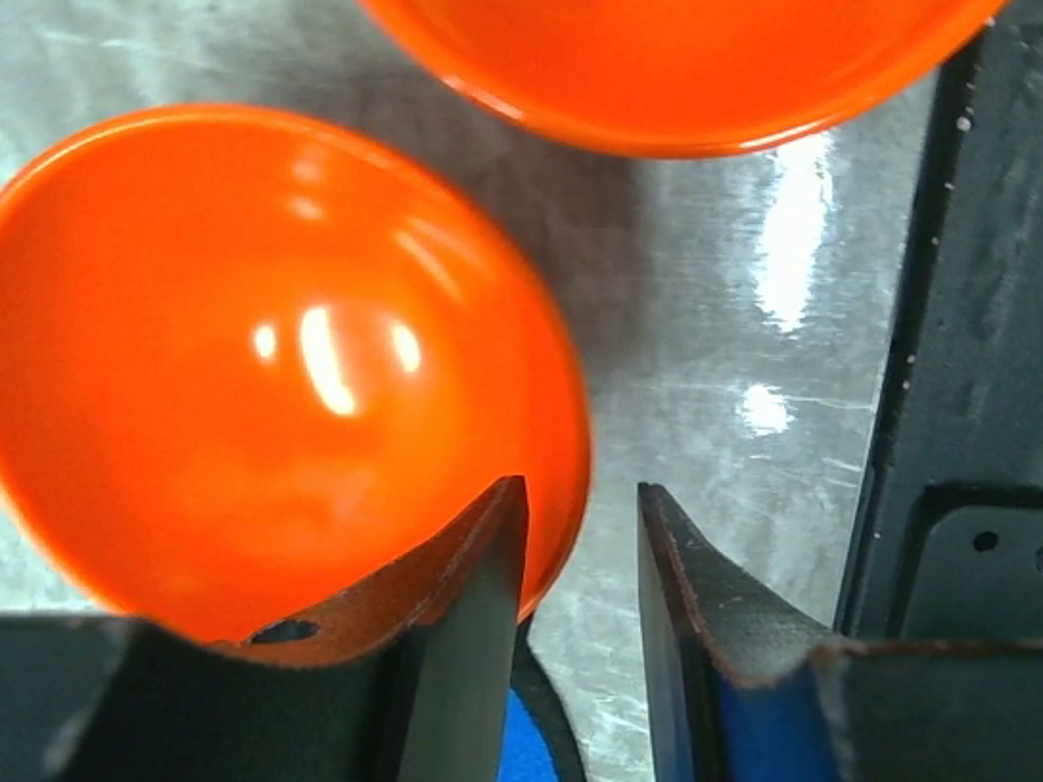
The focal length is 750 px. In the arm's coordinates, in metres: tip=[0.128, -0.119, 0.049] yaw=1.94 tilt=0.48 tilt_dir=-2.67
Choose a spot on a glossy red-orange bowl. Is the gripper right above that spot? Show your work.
Glossy red-orange bowl: pixel (278, 353)
Going straight down, the gripper lands at: (581, 496)
Error right in the picture ≈ -0.071 m
Error up in the picture ≈ 0.020 m
Picture right, in the arm's axes = (cos(yaw), sin(yaw)) = (cos(1.94), sin(1.94)) = (-0.361, 0.933)
Picture up, in the arm's axes = (-sin(yaw), cos(yaw)) = (-0.933, -0.361)
Move = error right × picture right + error up × picture up = -0.071 × (-0.361, 0.933) + 0.020 × (-0.933, -0.361) = (0.007, -0.073) m
New position = tip + move = (0.128, -0.119) + (0.007, -0.073) = (0.135, -0.192) m
Distance to move = √(0.007² + (-0.073)²) = 0.073 m
Lined up (within 0.02 m)? 0.073 ≥ 0.02, so no
